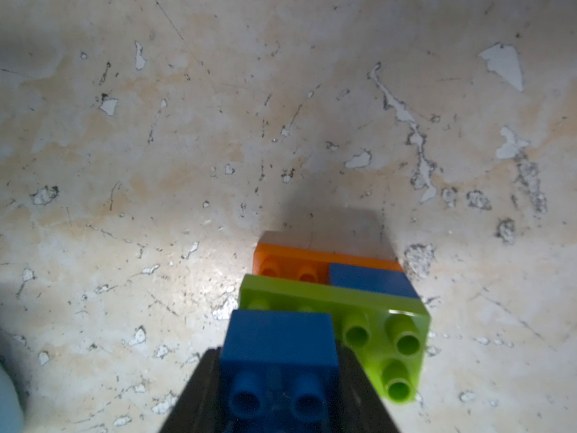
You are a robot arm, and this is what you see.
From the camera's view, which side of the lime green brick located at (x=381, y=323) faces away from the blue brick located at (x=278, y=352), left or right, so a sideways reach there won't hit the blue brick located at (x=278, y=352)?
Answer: right
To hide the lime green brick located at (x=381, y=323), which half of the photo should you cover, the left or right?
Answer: right
